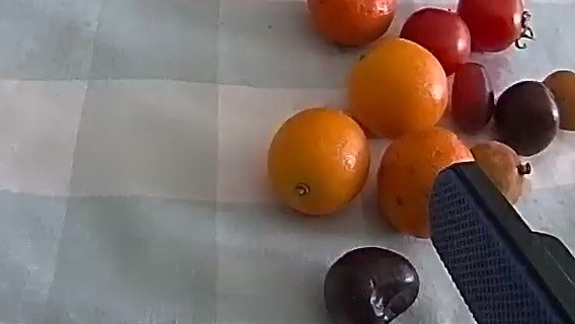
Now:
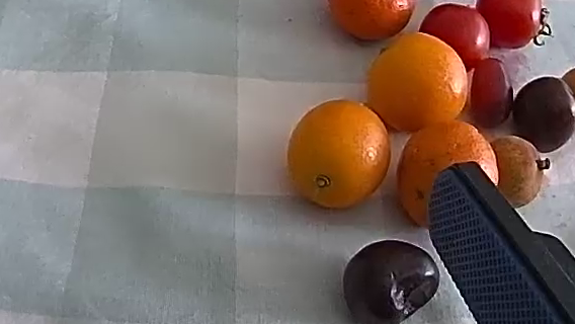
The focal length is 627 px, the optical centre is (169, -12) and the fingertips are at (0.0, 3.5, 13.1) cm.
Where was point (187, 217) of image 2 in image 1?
[169, 225]
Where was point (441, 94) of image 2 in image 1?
[422, 100]
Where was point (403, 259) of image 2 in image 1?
[383, 266]
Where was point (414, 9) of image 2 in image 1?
[394, 14]
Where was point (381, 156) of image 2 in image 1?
[360, 163]
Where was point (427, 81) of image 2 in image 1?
[407, 87]
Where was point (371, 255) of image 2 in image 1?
[351, 262]
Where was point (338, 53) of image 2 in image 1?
[319, 59]
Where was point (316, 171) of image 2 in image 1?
[295, 179]
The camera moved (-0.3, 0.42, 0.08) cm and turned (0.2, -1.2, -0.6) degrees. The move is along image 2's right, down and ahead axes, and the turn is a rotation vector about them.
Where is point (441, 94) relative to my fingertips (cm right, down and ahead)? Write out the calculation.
Same point in image 1: (422, 100)
Lens distortion: too large to triangulate
Depth by eye ≈ 21.3 cm
Right of the camera ≈ 10.0 cm
Down from the camera ≈ 3.9 cm
From the fingertips = (right, down, depth) - fingertips = (10.0, 3.9, 21.3) - (0.0, 3.5, 13.1) = (10.0, 0.4, 8.2) cm
Between the fingers? no
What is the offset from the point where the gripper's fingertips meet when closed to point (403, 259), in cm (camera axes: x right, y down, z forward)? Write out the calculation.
Same point in image 1: (383, 266)
Lens distortion: significant, but it mostly cancels in the depth
With the camera's turn undone = (383, 266) rotated by (-0.2, 1.2, 0.6) degrees = (395, 273)
Disparity in y = 273 - 259 = 14 px
Pixels from centre = 273 - (-12) = 285 px
Depth = (focal length · move down - pixels from centre · move ahead) / disparity = (627 · 0.42 - 285 · 0.08) / 14 = (263.34 - 22.8) / 14 = 240.54 / 14 = 17.2 cm
Right of the camera ≈ 7.2 cm
Down from the camera ≈ 8.4 cm
From the fingertips = (right, down, depth) - fingertips = (7.2, 8.4, 17.2) - (0.0, 3.5, 13.1) = (7.2, 4.9, 4.1) cm
Between the fingers? no
